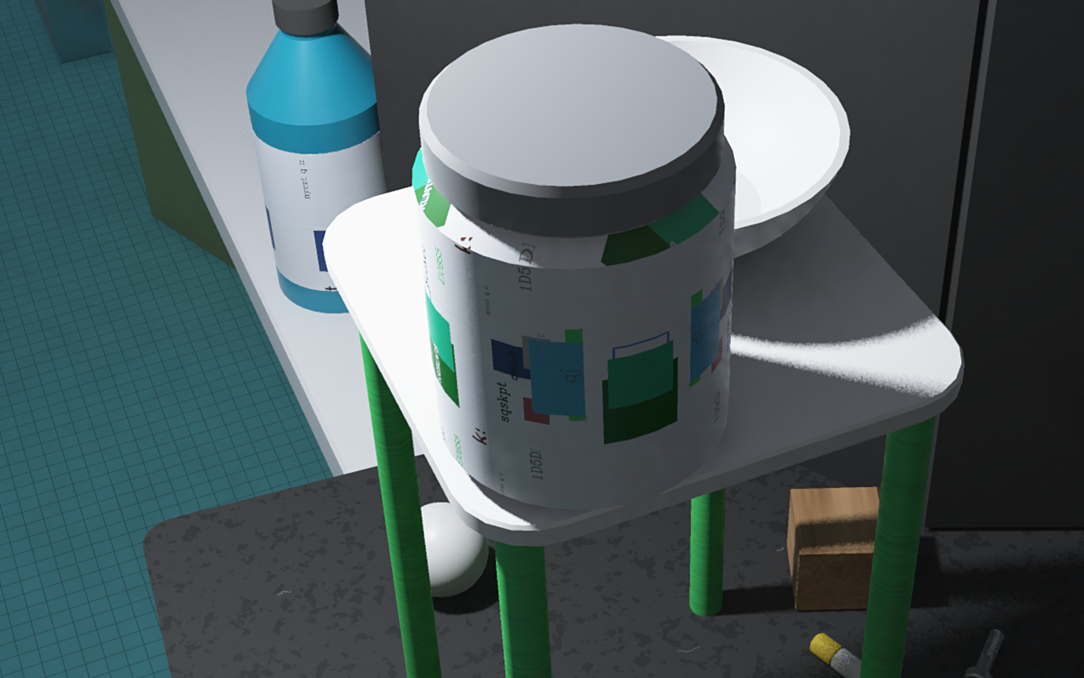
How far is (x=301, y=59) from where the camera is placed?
853mm

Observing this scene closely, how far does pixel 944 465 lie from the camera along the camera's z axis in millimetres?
773

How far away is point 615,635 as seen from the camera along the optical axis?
763mm

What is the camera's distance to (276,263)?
937mm

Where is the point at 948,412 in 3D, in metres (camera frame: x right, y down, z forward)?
(0.167, 0.030, 0.753)

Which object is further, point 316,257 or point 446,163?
point 316,257

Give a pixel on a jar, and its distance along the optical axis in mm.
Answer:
(577,263), 426 mm

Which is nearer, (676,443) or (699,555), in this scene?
(676,443)

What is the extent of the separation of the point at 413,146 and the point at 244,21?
0.335m

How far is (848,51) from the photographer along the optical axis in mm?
685

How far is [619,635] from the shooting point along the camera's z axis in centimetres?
76.3

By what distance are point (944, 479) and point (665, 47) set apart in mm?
373

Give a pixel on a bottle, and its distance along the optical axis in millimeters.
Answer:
(313,141), 863 millimeters

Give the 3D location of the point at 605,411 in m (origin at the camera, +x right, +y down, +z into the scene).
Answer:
(0.016, 0.018, 0.456)

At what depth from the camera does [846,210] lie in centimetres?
73.1

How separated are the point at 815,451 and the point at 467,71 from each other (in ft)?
0.475

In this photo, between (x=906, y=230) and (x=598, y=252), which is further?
(x=906, y=230)

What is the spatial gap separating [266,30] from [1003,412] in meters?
0.578

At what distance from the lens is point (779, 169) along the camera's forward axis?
583 millimetres
